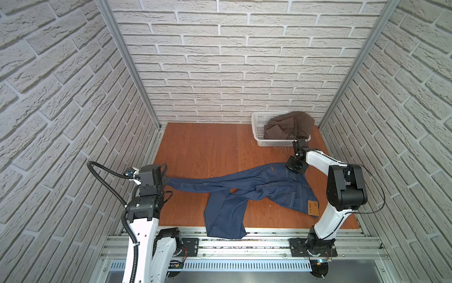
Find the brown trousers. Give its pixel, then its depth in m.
(293, 125), 1.132 m
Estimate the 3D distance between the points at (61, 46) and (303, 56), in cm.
100.1
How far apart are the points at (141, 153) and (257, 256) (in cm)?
86.2
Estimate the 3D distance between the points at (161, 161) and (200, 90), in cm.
50.2
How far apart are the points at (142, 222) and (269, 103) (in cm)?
97.9
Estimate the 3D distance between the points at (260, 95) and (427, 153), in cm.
78.1
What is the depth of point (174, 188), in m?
0.76
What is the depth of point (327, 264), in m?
0.73
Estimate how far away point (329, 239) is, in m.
0.65
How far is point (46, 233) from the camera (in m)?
0.51
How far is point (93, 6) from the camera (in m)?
0.69
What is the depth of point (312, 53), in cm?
90.1
